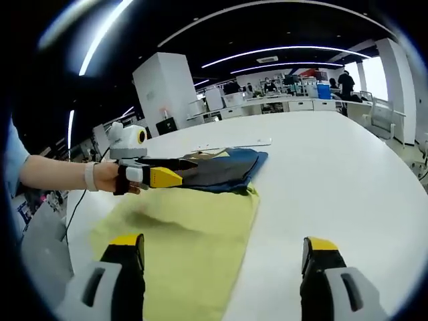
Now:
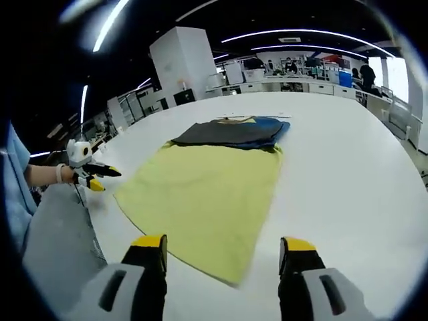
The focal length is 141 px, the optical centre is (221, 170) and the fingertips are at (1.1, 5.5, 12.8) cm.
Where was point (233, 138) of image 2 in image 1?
[203, 179]
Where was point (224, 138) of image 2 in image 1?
[194, 179]
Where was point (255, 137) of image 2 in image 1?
[226, 177]
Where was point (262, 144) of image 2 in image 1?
[234, 186]
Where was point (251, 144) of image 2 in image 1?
[221, 186]
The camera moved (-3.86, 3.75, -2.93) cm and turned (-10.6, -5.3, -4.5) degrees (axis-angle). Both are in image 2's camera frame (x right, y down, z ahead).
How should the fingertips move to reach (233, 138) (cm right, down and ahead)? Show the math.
In image 1: (203, 179)
Lens distortion: small
Corrected for the turn = (203, 179) rotated by (10.6, 5.3, 4.5) degrees = (216, 152)
Disparity in x = 216 - 233 = -17 px
Pixels from centre = 216 - 221 = -5 px
Depth = (focal length × move right - pixels from centre × move ahead) / disparity = (141 × (-3.86) - (-5) × (-2.93)) / (-17) = (-544.26 - 14.65) / (-17) = -558.91 / (-17) = 32.9 cm
Right of the camera ≈ 2.7 cm
Down from the camera ≈ -7.6 cm
From the fingertips = (right, down, depth) - fingertips = (2.7, -7.6, 32.9) - (1.1, 5.5, 12.8) = (1.6, -13.1, 20.1) cm
Would closing now pinch that exact spot? no
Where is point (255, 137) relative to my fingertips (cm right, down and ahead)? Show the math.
In image 1: (226, 177)
Lens distortion: too large to triangulate
Estimated depth ≈ 29.9 cm
Right of the camera ≈ 7.4 cm
Down from the camera ≈ -7.3 cm
From the fingertips = (right, down, depth) - fingertips = (7.4, -7.3, 29.9) - (1.1, 5.5, 12.8) = (6.3, -12.8, 17.1) cm
Would closing now pinch that exact spot? no
